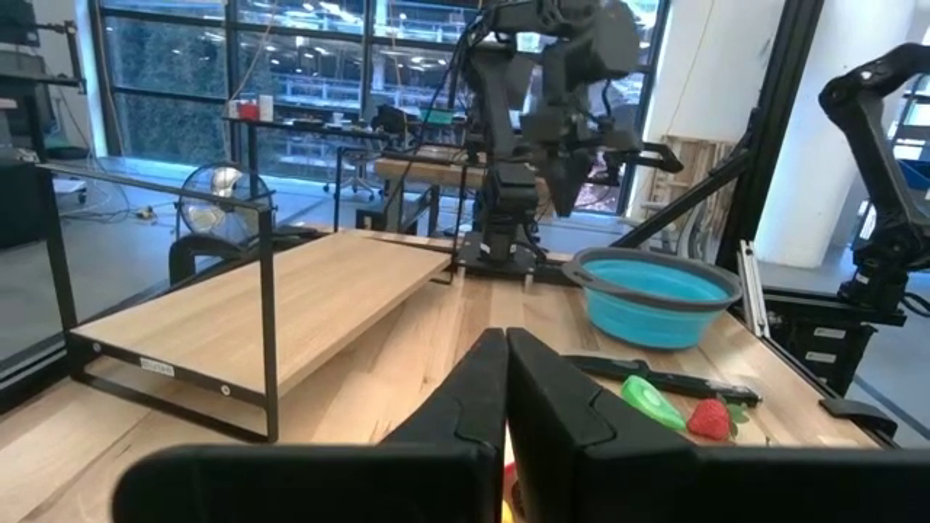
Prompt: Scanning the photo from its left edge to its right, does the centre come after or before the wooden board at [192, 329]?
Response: After.

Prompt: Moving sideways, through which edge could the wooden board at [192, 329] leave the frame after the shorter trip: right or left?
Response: Left.

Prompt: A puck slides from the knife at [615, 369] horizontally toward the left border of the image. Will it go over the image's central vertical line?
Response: Yes.

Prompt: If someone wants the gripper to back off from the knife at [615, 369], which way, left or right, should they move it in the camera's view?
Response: Left.

